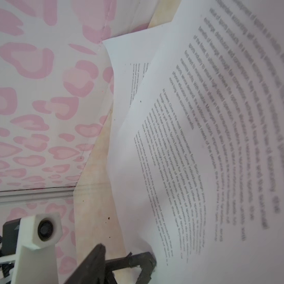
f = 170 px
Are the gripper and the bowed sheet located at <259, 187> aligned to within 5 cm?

no

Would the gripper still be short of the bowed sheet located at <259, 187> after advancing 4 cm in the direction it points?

no

